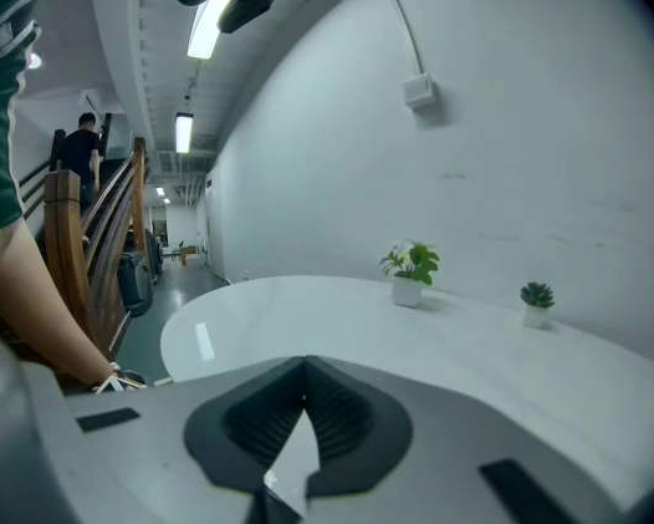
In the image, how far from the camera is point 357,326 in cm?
33.3

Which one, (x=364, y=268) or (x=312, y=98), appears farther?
(x=312, y=98)

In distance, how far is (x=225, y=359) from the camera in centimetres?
22.6

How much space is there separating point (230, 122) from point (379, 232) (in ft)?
8.452

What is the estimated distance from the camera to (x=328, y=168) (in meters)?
0.776

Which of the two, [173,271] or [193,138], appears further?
[173,271]

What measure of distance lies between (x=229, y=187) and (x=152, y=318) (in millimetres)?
1807

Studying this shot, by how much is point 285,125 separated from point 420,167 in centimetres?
91.8

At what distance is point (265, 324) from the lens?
0.333 metres

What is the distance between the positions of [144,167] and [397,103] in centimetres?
411.7

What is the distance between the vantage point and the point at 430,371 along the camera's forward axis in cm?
21.1

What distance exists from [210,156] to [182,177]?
105.6cm

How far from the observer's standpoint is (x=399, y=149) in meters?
0.531

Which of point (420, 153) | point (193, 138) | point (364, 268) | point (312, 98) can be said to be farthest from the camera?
point (193, 138)

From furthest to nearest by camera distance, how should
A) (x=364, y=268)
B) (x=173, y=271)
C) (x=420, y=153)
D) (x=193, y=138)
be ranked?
(x=173, y=271)
(x=193, y=138)
(x=364, y=268)
(x=420, y=153)

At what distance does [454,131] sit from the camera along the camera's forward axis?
0.399 metres

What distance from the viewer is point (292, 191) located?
100.7cm

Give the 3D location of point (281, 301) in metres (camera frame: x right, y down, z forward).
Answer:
(-0.110, 0.098, 0.445)

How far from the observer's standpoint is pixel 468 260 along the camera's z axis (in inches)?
17.17

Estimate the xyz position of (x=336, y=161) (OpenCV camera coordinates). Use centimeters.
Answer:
(4.5, -42.3, 73.5)

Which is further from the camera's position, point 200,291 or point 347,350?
point 200,291

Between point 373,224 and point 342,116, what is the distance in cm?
48.3

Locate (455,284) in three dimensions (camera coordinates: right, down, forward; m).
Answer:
(0.353, 0.061, 0.467)
